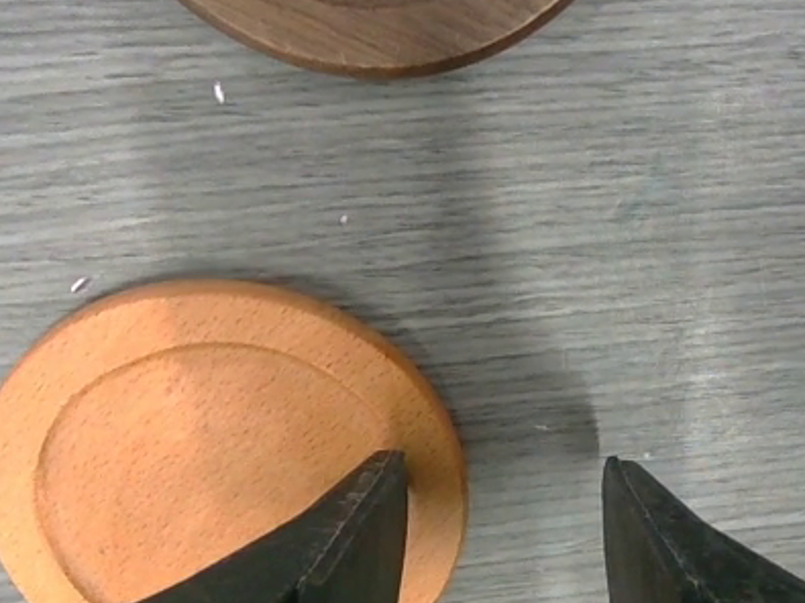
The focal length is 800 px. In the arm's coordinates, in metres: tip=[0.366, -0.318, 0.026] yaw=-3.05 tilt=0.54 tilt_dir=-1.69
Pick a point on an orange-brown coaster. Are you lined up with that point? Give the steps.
Orange-brown coaster: at (184, 416)
Where the gripper would land: (496, 448)
Error right in the picture ≈ -0.058 m
Error up in the picture ≈ 0.009 m
Picture right, in the arm's axes = (cos(yaw), sin(yaw)) = (cos(-3.05), sin(-3.05)) = (-0.996, -0.091)
Picture up, in the arm's axes = (-sin(yaw), cos(yaw)) = (0.091, -0.996)
Move = error right * picture right + error up * picture up = -0.058 * (-0.996, -0.091) + 0.009 * (0.091, -0.996) = (0.059, -0.004) m
Target = tip + move = (0.366, -0.318) + (0.059, -0.004) = (0.425, -0.322) m
Distance to move = sqrt(0.059^2 + (-0.004)^2) = 0.059 m
Lined up (within 0.02 m)? 0.059 >= 0.02, so no
